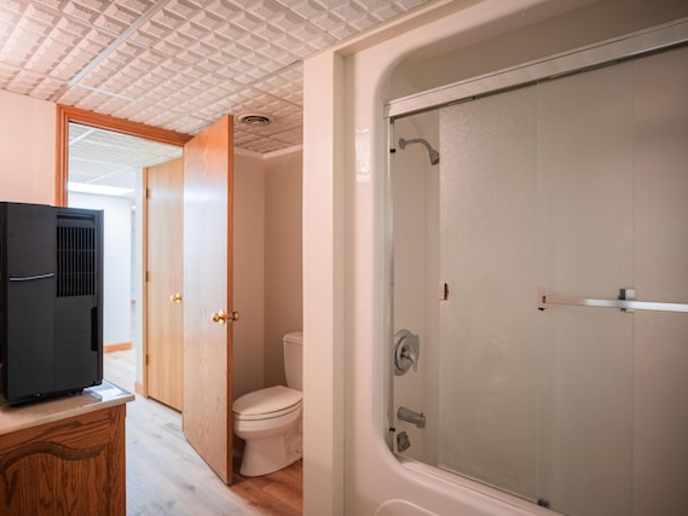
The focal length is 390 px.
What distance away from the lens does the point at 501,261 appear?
1.90 metres

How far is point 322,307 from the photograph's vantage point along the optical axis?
5.45 ft

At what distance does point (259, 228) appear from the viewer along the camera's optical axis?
3.21 metres

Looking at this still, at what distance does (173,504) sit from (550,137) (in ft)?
8.39

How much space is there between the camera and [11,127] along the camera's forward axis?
6.46ft

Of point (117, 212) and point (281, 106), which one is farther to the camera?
point (117, 212)

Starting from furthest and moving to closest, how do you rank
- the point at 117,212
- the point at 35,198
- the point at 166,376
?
the point at 117,212 → the point at 166,376 → the point at 35,198

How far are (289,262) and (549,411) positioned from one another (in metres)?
1.96

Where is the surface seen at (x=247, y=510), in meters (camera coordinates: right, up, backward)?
(-0.49, -1.29, -1.99)

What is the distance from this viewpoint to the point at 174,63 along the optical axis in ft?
5.65

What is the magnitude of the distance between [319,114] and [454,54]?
0.77 meters

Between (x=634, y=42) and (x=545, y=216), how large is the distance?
770mm

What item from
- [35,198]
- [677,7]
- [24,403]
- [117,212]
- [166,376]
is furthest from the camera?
[117,212]

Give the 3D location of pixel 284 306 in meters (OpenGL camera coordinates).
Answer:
(-0.47, -0.38, -3.07)

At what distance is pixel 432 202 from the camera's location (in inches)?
80.2

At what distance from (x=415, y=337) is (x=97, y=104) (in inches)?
84.7

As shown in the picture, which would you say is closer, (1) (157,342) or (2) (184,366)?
(2) (184,366)

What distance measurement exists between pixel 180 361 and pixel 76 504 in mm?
2164

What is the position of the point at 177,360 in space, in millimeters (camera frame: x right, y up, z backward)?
(-1397, -860, -3247)

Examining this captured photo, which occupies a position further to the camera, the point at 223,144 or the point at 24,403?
the point at 223,144

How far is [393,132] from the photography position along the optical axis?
5.33 feet

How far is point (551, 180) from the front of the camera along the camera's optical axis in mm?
1756

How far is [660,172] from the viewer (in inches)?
60.5
